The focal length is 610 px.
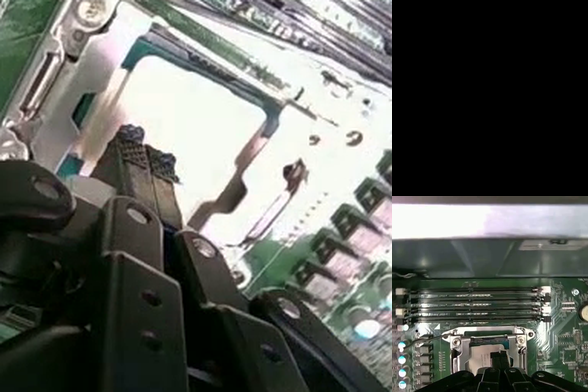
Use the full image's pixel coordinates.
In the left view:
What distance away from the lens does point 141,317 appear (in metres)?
0.085

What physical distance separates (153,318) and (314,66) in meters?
0.104

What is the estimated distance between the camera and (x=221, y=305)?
0.342ft

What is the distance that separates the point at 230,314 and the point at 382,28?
3.84 inches

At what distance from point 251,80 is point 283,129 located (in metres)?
0.016

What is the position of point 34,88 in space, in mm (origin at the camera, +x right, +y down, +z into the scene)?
(-42, -28, 156)

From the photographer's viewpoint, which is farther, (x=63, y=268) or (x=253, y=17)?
(x=253, y=17)

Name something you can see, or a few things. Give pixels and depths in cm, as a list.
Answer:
- cpu (204, 117): 16.4 cm
- motherboard socket (60, 19): 15.1 cm

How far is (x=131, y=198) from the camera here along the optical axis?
0.448 feet

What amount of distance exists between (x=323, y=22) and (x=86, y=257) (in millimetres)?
93

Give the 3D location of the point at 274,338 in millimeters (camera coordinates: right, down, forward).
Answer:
(12, 23, 101)

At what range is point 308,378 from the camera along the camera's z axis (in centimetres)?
11.1

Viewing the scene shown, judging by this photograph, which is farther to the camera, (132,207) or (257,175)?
(257,175)

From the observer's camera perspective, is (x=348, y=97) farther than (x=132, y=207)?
Yes

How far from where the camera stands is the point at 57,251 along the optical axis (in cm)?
10.6

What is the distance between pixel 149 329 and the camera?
0.084m

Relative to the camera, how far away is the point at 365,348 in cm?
22.2

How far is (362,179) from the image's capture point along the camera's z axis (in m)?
0.190
